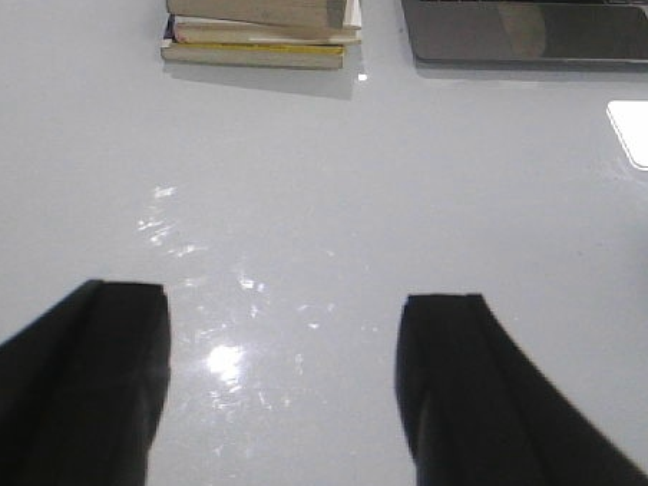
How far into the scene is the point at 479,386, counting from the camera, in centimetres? 9.3 cm
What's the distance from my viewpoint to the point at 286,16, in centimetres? 54.8 cm
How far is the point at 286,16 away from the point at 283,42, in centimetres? 2.7 cm
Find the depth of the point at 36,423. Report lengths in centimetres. 8.4 cm
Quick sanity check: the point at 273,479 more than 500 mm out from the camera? no
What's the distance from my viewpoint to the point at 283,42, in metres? 0.569 m
